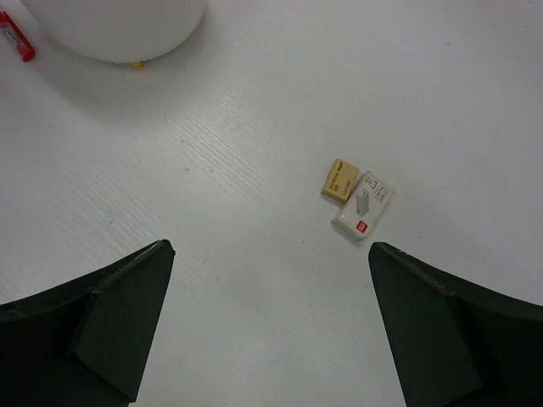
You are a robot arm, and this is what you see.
The range from the camera to the spot at pixel (x=82, y=288) is 9.0 centimetres.
Seen from the camera, of the spot at pixel (x=31, y=33) and the spot at pixel (x=55, y=22) the further one is the spot at pixel (x=31, y=33).
The Euclidean distance from the spot at pixel (x=142, y=349) to the spot at pixel (x=272, y=40) measures 29.1 centimetres.
The distance of the spot at pixel (x=82, y=288) from the spot at pixel (x=441, y=130) is about 33.7 centimetres.
The segment joining the spot at pixel (x=55, y=22) and the spot at pixel (x=31, y=33) has a length of 8.0 centimetres.
The depth of the spot at pixel (x=369, y=329) is 27.7 centimetres.
